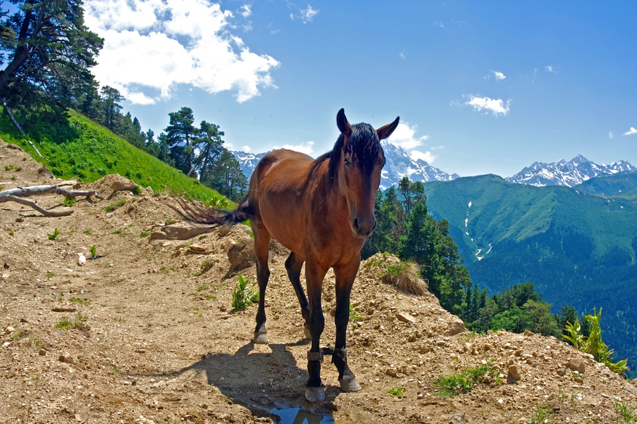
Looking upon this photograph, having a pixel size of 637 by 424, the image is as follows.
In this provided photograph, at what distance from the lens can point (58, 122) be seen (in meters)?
26.3

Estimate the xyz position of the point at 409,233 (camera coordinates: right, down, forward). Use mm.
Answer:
(8928, 2110, 36031)

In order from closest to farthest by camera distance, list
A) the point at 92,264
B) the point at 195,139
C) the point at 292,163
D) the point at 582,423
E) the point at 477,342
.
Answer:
the point at 582,423
the point at 477,342
the point at 292,163
the point at 92,264
the point at 195,139

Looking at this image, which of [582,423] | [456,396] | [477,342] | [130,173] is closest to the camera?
[582,423]

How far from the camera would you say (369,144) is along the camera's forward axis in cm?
374

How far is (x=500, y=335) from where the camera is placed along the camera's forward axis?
521 cm

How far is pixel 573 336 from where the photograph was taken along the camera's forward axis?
6211mm

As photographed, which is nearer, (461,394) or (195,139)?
(461,394)

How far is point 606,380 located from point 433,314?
239 cm

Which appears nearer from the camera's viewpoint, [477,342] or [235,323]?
[477,342]

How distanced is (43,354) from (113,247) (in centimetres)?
887

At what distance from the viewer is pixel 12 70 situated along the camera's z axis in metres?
24.9

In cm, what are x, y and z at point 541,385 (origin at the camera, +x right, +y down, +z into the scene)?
(240, 186, 396)

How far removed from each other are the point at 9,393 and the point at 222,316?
4.24m

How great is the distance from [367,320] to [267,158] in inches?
140

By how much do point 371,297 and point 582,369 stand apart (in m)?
3.40

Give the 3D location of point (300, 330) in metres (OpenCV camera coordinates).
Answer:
(-0.31, 2.12, 6.59)

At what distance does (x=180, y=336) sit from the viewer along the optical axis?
236 inches

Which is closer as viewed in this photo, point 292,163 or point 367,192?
point 367,192

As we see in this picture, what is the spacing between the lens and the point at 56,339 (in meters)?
4.21

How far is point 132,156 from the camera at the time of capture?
29078 millimetres

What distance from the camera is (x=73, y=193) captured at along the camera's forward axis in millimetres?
16016

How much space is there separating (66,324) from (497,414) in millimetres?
5406
